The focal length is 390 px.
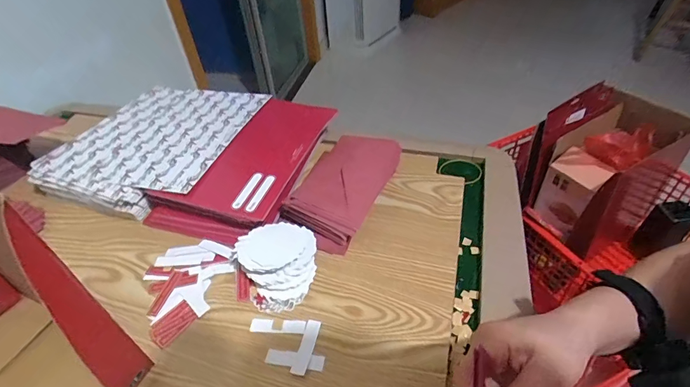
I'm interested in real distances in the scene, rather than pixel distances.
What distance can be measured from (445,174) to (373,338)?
26.7 centimetres

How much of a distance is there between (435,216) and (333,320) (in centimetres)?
19.3

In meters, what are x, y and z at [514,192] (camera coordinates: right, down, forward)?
(0.265, -0.001, 0.617)

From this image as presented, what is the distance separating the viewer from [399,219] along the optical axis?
518 millimetres

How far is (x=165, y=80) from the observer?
3.958 feet

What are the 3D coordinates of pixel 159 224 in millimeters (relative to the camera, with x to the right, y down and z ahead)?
(-249, 41, 528)

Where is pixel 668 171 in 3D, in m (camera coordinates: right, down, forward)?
(0.599, -0.041, 0.730)

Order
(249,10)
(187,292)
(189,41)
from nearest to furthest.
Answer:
(187,292)
(189,41)
(249,10)

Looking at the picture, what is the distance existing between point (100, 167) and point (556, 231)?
0.715 meters

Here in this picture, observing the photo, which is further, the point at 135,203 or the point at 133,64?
the point at 133,64

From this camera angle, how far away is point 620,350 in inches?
12.16

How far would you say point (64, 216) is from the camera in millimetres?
551

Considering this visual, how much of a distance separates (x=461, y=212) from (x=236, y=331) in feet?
1.021

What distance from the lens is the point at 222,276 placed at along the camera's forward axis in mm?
464

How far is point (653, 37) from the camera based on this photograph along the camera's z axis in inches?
65.03

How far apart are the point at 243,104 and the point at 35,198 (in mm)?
328

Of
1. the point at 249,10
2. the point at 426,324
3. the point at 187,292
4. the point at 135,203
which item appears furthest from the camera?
the point at 249,10

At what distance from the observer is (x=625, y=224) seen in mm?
843

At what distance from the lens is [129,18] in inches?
42.24

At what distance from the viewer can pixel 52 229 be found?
53.5cm

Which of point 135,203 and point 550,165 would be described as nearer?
point 135,203

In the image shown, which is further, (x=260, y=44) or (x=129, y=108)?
(x=260, y=44)

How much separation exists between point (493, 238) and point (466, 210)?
163 mm
